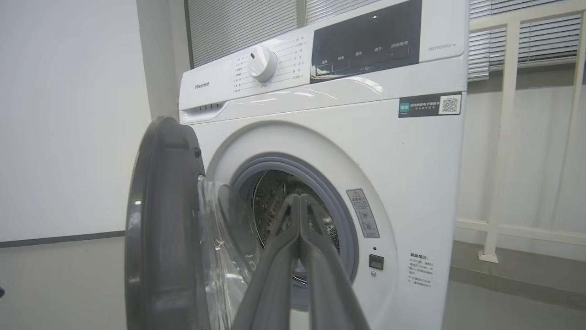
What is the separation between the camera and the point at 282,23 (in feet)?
4.301

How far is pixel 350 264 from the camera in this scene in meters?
0.344

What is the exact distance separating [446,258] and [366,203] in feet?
0.369

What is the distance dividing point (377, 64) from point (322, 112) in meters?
0.095

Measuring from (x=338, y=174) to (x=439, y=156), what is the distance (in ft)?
0.437

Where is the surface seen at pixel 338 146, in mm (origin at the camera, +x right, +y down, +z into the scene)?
(70, -26, 323)

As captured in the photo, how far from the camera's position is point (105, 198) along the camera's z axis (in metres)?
1.268

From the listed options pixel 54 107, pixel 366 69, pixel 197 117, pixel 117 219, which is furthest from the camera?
pixel 117 219

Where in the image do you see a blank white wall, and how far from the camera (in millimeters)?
(68,114), 1137 millimeters

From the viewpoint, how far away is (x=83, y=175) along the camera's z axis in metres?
1.206

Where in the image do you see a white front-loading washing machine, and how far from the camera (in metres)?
(412, 151), 0.265 metres

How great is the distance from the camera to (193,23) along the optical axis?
5.489ft

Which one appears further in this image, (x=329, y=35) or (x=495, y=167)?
(x=495, y=167)

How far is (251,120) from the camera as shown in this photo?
398 mm

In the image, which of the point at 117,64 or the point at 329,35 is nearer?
the point at 329,35

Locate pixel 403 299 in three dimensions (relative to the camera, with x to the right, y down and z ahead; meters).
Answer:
(0.154, 0.182, 0.294)

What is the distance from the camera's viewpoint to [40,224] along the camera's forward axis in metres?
1.154

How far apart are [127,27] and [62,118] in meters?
0.600

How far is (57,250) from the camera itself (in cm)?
116.3
